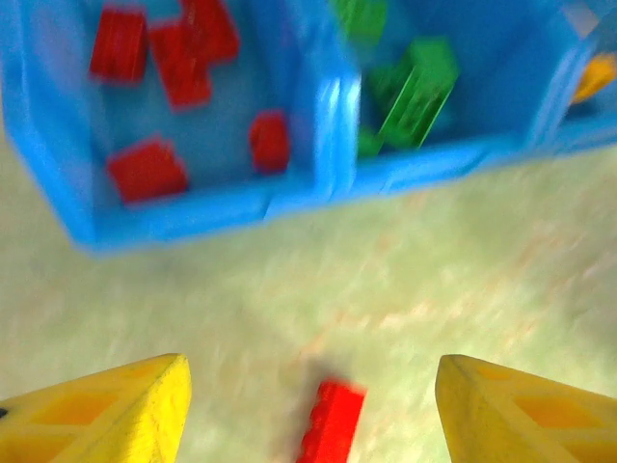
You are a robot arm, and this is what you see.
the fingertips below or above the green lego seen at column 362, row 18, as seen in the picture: below
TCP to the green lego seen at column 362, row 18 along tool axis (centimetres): 30.4
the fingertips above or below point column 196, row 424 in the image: above
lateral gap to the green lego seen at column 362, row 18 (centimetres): 4.0 to the right
